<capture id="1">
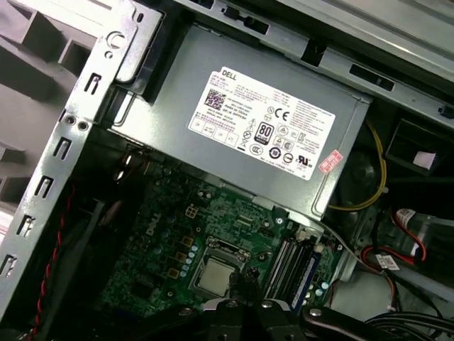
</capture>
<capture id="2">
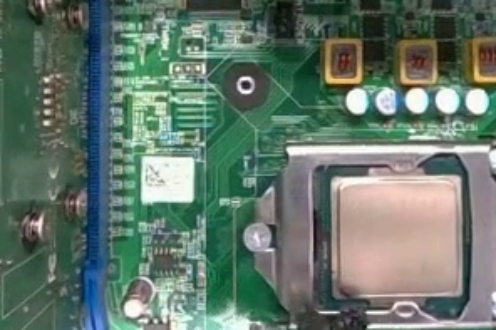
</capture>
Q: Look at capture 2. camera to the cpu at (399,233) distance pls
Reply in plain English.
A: The depth is 6.4 inches.
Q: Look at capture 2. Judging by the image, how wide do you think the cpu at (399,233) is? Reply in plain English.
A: Just about 1.3 inches.
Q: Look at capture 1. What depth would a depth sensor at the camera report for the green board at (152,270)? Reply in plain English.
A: I'd say 11.8 inches.
